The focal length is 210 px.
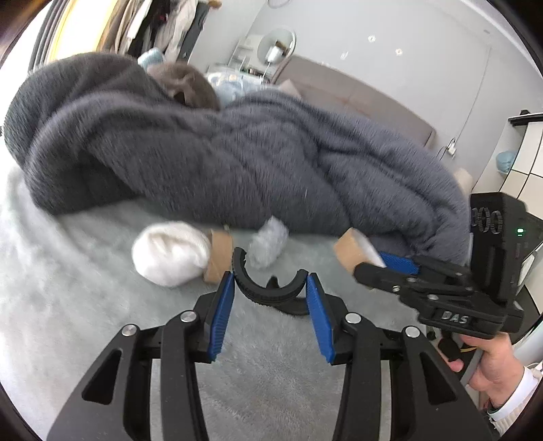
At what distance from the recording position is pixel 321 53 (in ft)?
4.927

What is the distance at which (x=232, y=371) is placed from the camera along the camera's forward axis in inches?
4.56

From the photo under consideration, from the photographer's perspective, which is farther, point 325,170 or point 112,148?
point 325,170

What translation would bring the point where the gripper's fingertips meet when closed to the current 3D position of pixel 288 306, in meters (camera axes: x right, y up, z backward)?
(0.017, -0.038, -0.044)

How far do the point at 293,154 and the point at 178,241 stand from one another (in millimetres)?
206

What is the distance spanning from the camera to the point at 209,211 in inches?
8.41

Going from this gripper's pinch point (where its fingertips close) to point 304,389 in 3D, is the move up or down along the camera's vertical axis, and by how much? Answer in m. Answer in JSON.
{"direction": "down", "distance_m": 0.088}

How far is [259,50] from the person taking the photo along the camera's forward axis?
1.724m

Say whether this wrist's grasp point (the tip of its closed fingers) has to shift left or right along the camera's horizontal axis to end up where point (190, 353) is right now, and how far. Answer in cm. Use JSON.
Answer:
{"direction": "left", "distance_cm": 2.9}

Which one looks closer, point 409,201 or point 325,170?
point 409,201

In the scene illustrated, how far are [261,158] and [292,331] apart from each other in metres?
0.207

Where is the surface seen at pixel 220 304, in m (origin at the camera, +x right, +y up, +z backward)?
(-0.023, -0.036, -0.088)

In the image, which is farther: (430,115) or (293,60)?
(293,60)

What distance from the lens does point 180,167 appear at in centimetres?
17.9

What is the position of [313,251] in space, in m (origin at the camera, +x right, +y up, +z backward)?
(0.059, -0.036, -0.281)

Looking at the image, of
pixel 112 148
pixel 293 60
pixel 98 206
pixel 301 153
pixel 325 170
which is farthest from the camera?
pixel 293 60

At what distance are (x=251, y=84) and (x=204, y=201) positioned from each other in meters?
0.724

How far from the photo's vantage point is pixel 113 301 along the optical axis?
11.4 centimetres

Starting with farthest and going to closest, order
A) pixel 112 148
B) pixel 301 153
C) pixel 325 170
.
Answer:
pixel 325 170, pixel 301 153, pixel 112 148

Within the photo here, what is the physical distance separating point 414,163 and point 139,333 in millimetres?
355

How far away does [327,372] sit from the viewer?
137 mm

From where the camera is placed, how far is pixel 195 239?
150mm

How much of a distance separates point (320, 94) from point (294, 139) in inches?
62.98

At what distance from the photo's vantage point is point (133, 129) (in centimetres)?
14.0

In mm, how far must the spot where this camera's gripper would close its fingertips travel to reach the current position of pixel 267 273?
84

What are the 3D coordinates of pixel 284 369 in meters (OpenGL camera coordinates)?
(0.011, -0.109, -0.130)

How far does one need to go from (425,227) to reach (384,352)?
0.258m
